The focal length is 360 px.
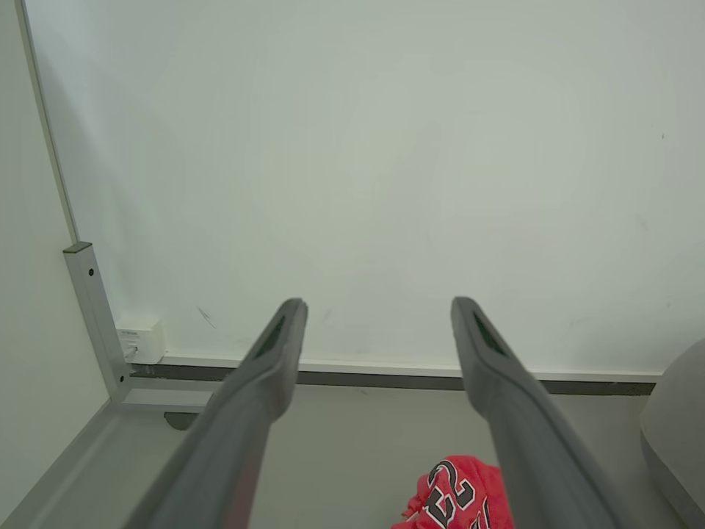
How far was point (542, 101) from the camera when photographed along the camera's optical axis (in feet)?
2.002

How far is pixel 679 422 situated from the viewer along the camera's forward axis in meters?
0.518

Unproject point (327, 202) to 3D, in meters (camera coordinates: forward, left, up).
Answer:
(0.694, 0.046, 0.118)

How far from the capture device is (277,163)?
2.204ft

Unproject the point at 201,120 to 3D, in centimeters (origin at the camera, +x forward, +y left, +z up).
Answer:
(65.0, 26.5, 25.4)

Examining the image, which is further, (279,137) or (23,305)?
(279,137)

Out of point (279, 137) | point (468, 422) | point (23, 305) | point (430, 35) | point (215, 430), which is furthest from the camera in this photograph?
point (468, 422)

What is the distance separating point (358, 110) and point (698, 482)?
31.54 inches

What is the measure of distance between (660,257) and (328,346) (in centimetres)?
73.8

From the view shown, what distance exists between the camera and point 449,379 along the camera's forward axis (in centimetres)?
83.3

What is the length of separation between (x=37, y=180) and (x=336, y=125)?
461 mm

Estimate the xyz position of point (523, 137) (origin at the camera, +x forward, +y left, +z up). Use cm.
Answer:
(63.4, -30.7, 22.8)

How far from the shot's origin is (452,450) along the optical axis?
0.685 m

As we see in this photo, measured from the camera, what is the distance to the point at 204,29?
596mm

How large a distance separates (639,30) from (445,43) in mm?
323

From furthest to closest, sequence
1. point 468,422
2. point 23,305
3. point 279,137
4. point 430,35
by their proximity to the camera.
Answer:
point 468,422 → point 279,137 → point 430,35 → point 23,305

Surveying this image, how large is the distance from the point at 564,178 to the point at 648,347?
48.4 centimetres

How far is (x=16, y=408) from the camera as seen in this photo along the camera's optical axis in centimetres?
48.7

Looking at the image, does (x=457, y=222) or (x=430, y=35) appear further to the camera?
(x=457, y=222)

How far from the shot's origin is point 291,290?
30.10 inches

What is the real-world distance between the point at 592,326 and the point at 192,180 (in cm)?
90.0

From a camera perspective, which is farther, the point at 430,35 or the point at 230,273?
the point at 230,273

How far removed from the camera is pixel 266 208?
0.704m
